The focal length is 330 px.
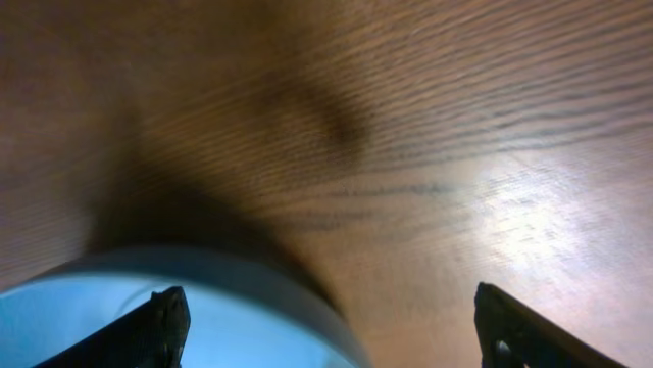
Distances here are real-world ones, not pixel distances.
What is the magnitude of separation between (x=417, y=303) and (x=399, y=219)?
4.9 cm

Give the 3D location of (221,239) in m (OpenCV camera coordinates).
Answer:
(-0.048, 0.027, 0.155)

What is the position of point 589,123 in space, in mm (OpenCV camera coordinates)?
(99, -22, 122)

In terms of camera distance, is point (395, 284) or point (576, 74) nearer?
point (576, 74)

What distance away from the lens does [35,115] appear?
13.7 cm

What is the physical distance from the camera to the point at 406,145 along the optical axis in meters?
0.132

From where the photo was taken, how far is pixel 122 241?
0.527ft

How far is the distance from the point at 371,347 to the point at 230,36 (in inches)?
6.42

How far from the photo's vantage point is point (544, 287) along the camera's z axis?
15.2 cm

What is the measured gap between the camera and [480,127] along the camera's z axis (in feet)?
0.414

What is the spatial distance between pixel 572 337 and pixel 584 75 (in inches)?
3.78

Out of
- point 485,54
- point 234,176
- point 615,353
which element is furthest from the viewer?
point 615,353

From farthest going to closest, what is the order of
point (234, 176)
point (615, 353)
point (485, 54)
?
point (615, 353)
point (234, 176)
point (485, 54)

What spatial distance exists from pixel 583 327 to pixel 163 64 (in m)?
0.222

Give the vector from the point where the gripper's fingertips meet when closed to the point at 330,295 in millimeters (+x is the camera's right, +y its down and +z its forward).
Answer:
(3, 21, 69)

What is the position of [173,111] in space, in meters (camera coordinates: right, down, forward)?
(-0.060, -0.028, 0.132)

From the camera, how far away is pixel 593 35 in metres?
0.110

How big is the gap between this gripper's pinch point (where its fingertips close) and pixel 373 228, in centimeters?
5.8

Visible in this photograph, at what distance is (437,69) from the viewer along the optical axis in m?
0.119

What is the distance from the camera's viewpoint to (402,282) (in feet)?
0.516

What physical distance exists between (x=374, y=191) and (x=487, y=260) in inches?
2.42

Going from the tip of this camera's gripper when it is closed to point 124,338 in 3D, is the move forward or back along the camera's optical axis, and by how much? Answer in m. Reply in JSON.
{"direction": "back", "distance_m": 0.026}

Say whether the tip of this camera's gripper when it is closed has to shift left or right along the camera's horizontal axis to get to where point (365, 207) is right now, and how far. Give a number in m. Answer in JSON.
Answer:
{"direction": "right", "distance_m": 0.018}

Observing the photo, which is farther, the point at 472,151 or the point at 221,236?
the point at 221,236

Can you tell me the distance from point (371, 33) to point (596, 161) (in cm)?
10.0

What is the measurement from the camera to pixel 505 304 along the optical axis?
0.254ft

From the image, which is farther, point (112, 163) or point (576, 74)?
point (112, 163)
